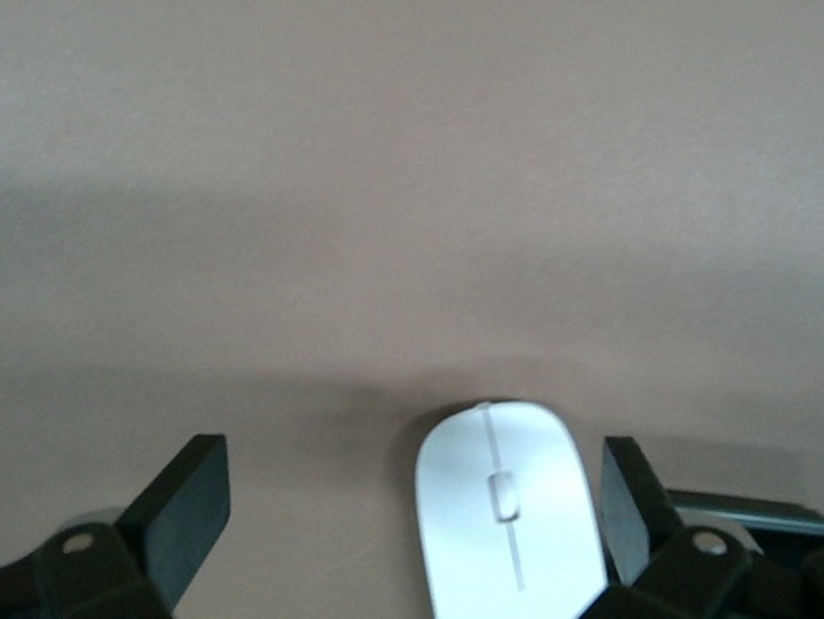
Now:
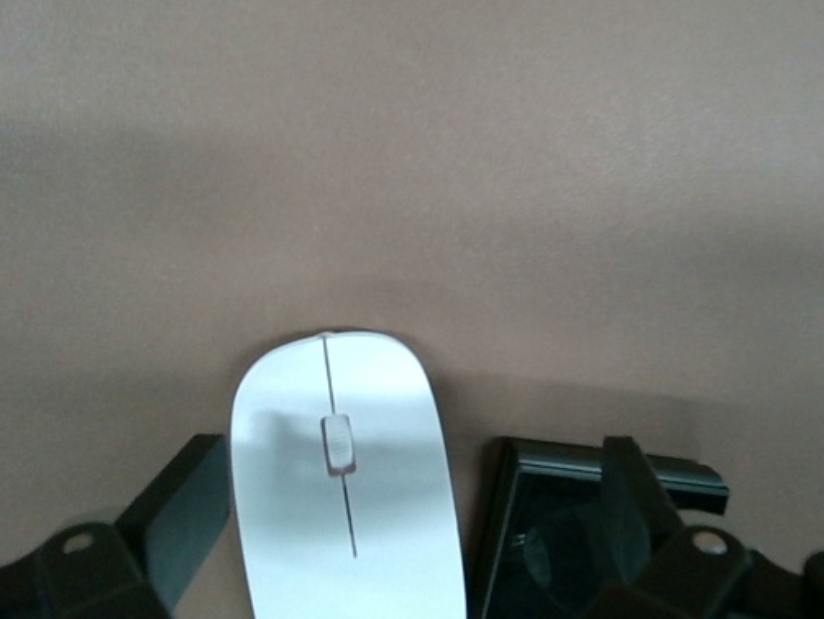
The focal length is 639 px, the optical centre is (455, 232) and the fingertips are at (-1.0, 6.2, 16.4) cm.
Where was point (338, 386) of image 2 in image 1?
[502, 448]
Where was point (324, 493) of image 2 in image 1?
[494, 538]
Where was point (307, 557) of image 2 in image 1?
[483, 592]
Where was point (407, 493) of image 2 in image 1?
[561, 538]
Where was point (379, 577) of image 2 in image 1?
[541, 608]
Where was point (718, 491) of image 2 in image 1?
out of view
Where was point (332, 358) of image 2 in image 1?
[494, 425]
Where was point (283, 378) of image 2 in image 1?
[456, 442]
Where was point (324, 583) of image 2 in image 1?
[495, 611]
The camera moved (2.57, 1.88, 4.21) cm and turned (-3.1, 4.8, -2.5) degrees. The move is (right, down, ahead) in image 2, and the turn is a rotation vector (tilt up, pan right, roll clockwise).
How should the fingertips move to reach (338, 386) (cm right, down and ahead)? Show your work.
Match in image 1: (502, 448)
Lens distortion: small
Corrected for the turn = (502, 448) rotated by (3.1, -4.8, 2.5) degrees = (440, 410)
Disparity in x = 440 - 338 = 102 px
Pixels from centre = 440 - 455 = -15 px
Depth = (focal length × move right - pixels from centre × move ahead) / disparity = (639 × 2.57 - (-15) × 4.21) / 102 = (1642.23 - (-63.15)) / 102 = 1705.38 / 102 = 16.7 cm
Right of the camera = (x - centre x) × depth / focal length = (338 - 455) × 16.7 / 639 = -3.1 cm
Down from the camera = (y - centre y) × depth / focal length = (386 - 232) × 16.7 / 639 = 4.0 cm
From the fingertips = (right, down, depth) - fingertips = (-3.1, 4.0, 16.7) - (-1.0, 6.2, 16.4) = (-2.1, -2.2, 0.3) cm
Between the fingers? no
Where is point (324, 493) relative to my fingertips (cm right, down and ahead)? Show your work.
Match in image 1: (494, 538)
Lens distortion: small
Corrected for the turn = (494, 538) rotated by (3.1, -4.8, 2.5) degrees = (428, 497)
Disparity in x = 428 - 324 = 104 px
Pixels from centre = 428 - 455 = -27 px
Depth = (focal length × move right - pixels from centre × move ahead) / disparity = (639 × 2.57 - (-27) × 4.21) / 104 = (1642.23 - (-113.67)) / 104 = 1755.9 / 104 = 16.9 cm
Right of the camera = (x - centre x) × depth / focal length = (324 - 455) × 16.9 / 639 = -3.5 cm
Down from the camera = (y - centre y) × depth / focal length = (493 - 232) × 16.9 / 639 = 6.9 cm
From the fingertips = (right, down, depth) - fingertips = (-3.5, 6.9, 16.9) - (-1.0, 6.2, 16.4) = (-2.5, 0.7, 0.5) cm
Between the fingers? maybe
